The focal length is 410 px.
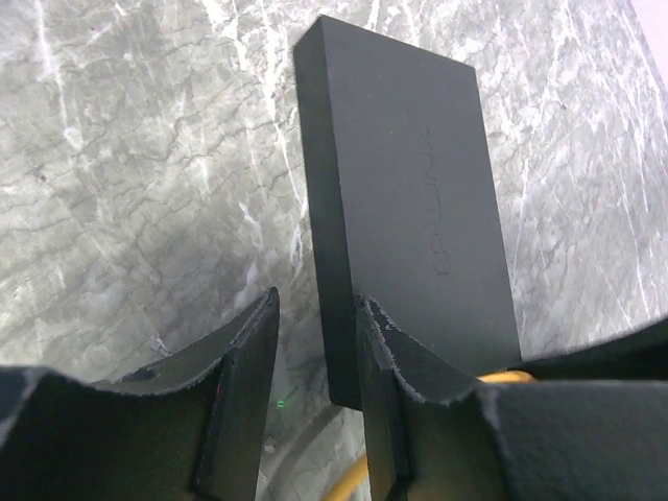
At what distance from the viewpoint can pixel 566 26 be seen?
0.351m

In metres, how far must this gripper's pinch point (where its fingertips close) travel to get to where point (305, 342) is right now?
0.026

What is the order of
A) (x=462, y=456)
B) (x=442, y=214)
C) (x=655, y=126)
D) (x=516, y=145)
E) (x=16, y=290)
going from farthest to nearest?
1. (x=655, y=126)
2. (x=516, y=145)
3. (x=442, y=214)
4. (x=16, y=290)
5. (x=462, y=456)

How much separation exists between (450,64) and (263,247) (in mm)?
136

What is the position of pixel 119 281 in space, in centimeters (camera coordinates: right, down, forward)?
(-7.0, 0.9, 13.3)

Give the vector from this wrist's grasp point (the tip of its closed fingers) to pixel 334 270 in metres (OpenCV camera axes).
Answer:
(0.007, -0.011, 0.013)

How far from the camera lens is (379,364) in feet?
0.275

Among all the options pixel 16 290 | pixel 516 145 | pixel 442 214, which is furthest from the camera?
pixel 516 145

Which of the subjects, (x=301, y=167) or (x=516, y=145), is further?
(x=516, y=145)

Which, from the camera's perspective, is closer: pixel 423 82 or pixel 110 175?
pixel 110 175

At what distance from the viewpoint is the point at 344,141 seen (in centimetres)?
16.2

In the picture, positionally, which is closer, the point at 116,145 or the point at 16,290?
the point at 16,290

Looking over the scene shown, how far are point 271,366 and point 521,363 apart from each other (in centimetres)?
13.6

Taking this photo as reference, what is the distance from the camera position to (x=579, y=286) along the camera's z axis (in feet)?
0.967

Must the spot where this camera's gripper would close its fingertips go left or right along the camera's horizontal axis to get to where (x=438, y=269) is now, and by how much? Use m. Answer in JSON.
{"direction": "right", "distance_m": 0.052}

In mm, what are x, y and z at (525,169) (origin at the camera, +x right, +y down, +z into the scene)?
(132, -57, 278)

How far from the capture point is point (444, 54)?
248 mm

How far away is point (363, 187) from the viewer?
0.163 m

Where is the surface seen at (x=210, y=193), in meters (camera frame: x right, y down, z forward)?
(-0.046, -0.023, 0.155)

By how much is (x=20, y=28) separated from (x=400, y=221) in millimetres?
146

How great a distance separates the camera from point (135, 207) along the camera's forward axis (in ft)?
0.458

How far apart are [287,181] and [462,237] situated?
84 mm

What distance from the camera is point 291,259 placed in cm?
16.9

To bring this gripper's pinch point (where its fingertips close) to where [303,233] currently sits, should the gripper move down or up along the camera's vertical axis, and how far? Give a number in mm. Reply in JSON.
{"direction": "up", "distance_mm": 26}

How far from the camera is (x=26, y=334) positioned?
0.118m

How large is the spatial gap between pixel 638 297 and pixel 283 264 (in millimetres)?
335

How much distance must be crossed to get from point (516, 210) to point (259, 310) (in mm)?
206
